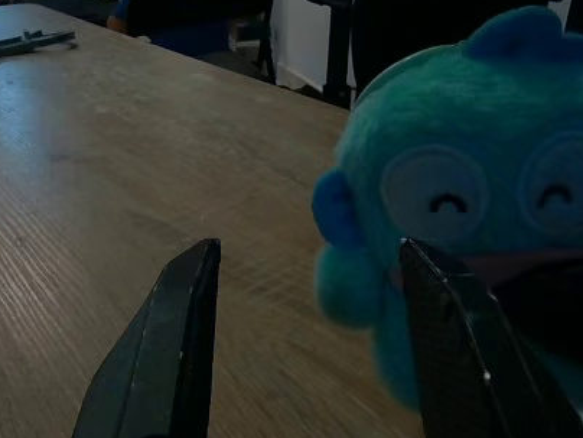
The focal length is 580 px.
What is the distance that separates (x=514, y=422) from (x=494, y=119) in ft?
0.261

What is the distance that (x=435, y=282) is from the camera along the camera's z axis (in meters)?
0.095

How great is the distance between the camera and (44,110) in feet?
1.706

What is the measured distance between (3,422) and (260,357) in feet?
0.316

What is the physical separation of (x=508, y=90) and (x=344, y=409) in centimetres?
13.1

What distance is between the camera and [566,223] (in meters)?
0.137

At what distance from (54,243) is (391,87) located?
9.13 inches

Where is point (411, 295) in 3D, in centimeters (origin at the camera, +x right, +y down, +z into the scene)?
(2.2, 1.4, 10.9)

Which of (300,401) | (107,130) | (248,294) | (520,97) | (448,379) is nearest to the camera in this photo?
(448,379)

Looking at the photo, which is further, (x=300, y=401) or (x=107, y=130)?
(x=107, y=130)

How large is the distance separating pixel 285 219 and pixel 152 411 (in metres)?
0.279

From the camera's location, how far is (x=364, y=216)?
14.9 cm

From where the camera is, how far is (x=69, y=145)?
0.447 metres

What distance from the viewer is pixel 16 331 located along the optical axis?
9.81 inches

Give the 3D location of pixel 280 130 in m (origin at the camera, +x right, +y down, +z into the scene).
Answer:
(-0.008, -0.071, 0.480)

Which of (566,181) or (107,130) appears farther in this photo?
(107,130)

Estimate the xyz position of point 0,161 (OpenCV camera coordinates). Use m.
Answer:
(-0.207, -0.041, 0.415)

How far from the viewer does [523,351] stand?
7.9 cm

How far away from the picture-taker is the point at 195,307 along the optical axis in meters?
0.085

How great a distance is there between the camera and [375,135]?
0.460 feet

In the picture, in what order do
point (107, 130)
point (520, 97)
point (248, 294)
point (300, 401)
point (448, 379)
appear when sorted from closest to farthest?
1. point (448, 379)
2. point (520, 97)
3. point (300, 401)
4. point (248, 294)
5. point (107, 130)

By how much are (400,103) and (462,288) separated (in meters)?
0.061

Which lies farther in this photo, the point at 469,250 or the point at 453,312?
the point at 469,250
